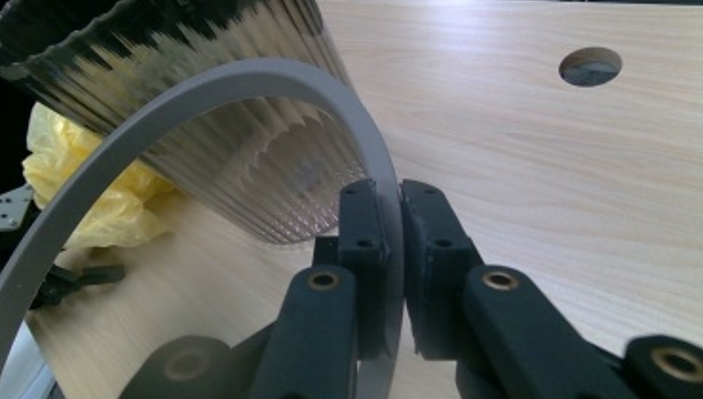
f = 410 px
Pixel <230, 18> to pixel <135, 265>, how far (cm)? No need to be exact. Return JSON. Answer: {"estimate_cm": 36}
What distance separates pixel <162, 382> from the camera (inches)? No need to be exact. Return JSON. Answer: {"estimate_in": 2}
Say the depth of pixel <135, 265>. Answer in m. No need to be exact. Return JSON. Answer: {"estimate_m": 0.48}
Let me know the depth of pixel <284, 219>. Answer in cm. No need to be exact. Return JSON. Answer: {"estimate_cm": 36}
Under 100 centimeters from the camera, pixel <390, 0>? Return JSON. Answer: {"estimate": true}
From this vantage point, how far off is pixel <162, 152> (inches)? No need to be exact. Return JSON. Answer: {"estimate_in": 11}
